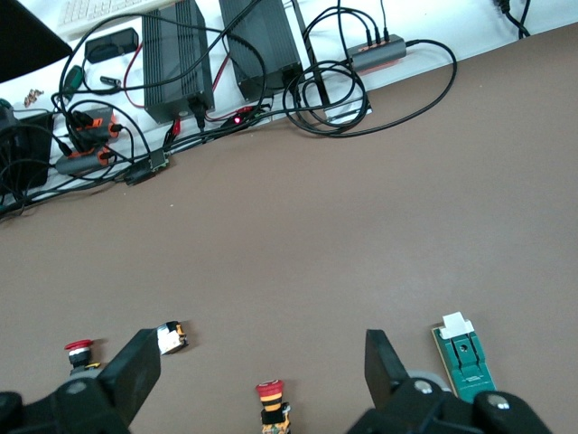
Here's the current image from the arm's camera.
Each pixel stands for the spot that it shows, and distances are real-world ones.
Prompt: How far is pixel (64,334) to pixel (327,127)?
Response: 573 mm

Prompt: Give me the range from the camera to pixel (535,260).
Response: 480 mm

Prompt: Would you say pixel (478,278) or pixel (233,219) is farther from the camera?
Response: pixel (233,219)

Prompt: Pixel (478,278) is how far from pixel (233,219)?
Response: 384 mm

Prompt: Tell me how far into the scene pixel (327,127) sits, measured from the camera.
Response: 604 mm

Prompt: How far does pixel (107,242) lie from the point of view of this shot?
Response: 630 mm

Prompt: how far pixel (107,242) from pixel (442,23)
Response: 729 mm

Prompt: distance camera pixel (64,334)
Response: 592 mm

